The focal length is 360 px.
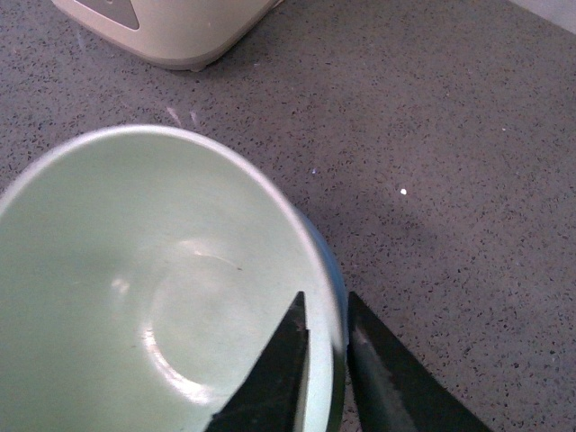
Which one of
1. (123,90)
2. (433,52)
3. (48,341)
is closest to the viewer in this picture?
(48,341)

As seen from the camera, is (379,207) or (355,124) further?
(355,124)

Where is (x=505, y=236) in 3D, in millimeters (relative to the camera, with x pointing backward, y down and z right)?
(-236, 11, 144)

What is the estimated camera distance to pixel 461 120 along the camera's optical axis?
266 millimetres

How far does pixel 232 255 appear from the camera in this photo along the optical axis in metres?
0.152

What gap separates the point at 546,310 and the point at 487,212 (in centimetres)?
7.0

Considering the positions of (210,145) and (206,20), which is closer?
(210,145)

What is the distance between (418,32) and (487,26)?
6.3 cm

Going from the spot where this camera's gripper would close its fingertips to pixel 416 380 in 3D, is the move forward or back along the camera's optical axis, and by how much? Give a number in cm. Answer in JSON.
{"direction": "back", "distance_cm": 3.4}

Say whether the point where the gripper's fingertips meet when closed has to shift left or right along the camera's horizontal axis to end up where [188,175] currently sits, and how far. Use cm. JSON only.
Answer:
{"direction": "left", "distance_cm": 4.3}

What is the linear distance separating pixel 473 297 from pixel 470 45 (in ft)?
0.682

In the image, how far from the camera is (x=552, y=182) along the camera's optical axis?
0.828 ft

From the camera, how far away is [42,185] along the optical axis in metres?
0.113

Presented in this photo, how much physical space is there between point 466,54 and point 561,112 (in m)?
0.085

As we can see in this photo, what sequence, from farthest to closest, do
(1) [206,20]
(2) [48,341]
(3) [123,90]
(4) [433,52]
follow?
(4) [433,52], (3) [123,90], (1) [206,20], (2) [48,341]

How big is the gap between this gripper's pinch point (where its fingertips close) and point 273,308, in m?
0.050

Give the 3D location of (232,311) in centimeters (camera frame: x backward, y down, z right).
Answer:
(-15.3, 3.9, -2.4)

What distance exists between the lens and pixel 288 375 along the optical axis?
0.221ft

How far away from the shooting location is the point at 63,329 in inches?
5.35

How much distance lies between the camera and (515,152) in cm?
25.9

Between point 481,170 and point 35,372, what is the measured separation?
274 millimetres

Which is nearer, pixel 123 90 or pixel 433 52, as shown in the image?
pixel 123 90

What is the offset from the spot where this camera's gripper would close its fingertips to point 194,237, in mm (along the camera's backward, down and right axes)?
(-52, -15, -48)

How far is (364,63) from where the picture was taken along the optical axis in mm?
278

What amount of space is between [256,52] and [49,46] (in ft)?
0.503

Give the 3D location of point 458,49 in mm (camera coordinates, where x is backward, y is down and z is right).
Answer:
(-289, -139, 139)

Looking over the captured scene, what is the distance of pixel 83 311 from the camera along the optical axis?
14.3 centimetres
